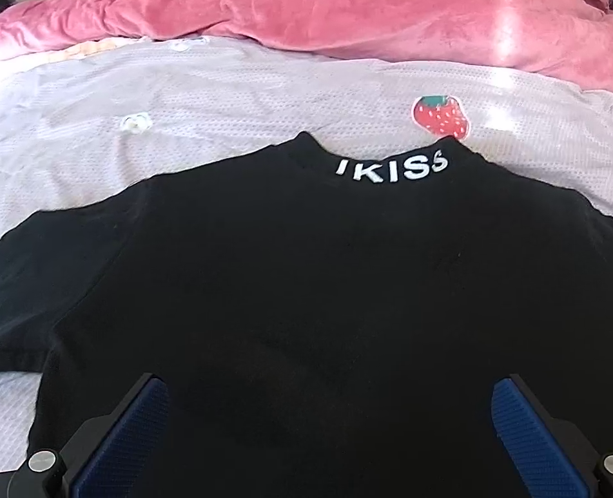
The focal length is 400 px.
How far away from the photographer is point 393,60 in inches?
18.11

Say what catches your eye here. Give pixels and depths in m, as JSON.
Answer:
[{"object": "lilac bedsheet", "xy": [199, 105], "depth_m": 0.392}, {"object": "pink quilt", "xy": [329, 9], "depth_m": 0.452}]

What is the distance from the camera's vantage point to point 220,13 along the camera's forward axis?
0.52 metres

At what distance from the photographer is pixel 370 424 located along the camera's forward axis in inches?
7.30

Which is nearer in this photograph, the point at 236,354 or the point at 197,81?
the point at 236,354

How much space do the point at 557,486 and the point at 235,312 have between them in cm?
18.6

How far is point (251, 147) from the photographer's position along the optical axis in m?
0.34

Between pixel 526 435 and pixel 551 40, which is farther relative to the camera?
pixel 551 40

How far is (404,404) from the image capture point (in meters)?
0.19

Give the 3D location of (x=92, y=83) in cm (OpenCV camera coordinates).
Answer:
(-28.5, -22.2, 44.0)

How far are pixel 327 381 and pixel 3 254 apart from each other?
10.63 inches

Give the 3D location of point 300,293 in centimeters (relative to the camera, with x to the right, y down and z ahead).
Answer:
(-0.4, 2.6, 23.3)

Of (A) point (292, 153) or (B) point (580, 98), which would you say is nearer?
(A) point (292, 153)

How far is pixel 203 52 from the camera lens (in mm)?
472

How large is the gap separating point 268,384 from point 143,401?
11.1 cm

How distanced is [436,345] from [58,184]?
34.6 centimetres

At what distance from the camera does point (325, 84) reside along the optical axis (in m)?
0.41

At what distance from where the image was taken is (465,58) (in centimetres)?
44.3
